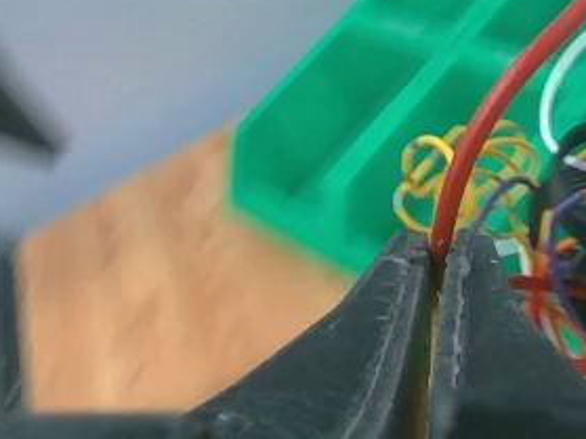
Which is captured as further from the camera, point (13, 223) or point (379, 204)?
point (13, 223)

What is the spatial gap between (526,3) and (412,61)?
0.335ft

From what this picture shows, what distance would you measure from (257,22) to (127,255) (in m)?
0.24

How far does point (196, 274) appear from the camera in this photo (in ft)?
2.47

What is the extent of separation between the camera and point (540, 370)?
0.09 meters

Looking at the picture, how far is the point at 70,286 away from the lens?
0.81 m

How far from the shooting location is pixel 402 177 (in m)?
0.66

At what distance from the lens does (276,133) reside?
28.84 inches

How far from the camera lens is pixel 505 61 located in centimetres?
62.6

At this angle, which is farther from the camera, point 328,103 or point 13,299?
point 13,299

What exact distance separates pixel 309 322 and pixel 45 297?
262 mm

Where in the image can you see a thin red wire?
(509,93)

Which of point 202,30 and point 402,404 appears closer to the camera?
point 402,404

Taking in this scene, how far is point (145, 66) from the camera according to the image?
847mm

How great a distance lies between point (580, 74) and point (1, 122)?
0.39 metres

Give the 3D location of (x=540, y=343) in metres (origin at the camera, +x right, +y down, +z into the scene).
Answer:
(0.026, 0.013, 0.093)

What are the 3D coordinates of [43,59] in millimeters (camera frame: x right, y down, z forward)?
(-209, -139, 819)

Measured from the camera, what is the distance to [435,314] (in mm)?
110
